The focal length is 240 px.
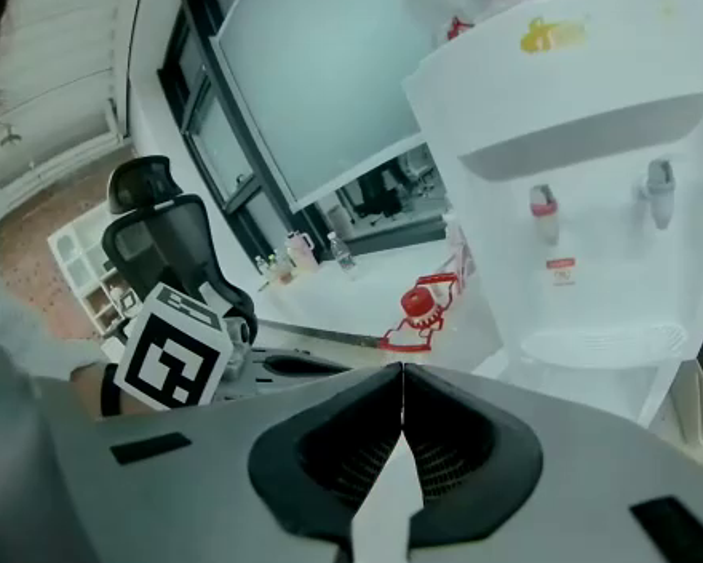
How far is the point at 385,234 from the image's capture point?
120.6 cm

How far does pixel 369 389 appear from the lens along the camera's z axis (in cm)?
8.9

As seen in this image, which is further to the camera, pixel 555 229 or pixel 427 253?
pixel 427 253

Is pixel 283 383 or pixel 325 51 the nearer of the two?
pixel 283 383

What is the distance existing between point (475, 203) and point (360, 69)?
896 millimetres

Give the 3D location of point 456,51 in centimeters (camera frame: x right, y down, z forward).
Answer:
(7.9, -19.4, 13.6)

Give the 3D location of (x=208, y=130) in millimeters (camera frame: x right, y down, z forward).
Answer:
(-1178, -1122, 1607)

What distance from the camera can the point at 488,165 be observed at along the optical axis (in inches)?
7.48

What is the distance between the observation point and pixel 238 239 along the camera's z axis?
2.148 m

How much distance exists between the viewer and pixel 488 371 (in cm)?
35.9

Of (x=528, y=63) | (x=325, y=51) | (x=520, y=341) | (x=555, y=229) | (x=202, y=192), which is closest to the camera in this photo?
(x=528, y=63)

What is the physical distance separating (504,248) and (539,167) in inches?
4.05

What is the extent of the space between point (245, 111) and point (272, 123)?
24.5 centimetres

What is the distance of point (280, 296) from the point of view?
5.001ft

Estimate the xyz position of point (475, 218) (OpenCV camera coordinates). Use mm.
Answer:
(132, -67, 230)

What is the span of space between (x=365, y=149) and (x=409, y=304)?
0.790 meters

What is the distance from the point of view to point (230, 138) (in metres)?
1.467

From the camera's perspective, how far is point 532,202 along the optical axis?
0.169 metres

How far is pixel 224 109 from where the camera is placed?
1207 mm

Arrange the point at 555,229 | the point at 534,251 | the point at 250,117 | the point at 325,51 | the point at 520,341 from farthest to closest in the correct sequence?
the point at 250,117
the point at 325,51
the point at 520,341
the point at 534,251
the point at 555,229

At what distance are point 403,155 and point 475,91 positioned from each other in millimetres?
958

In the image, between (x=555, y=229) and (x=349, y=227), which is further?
(x=349, y=227)

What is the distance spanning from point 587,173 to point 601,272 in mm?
125
